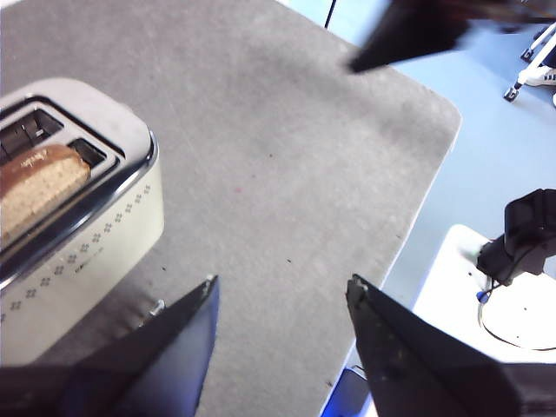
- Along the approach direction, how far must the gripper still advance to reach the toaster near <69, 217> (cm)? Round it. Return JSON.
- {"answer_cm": 19}
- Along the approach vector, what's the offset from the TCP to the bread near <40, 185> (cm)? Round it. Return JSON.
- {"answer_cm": 17}
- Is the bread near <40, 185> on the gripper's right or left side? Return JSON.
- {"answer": "left"}
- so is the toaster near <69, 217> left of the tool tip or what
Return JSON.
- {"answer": true}
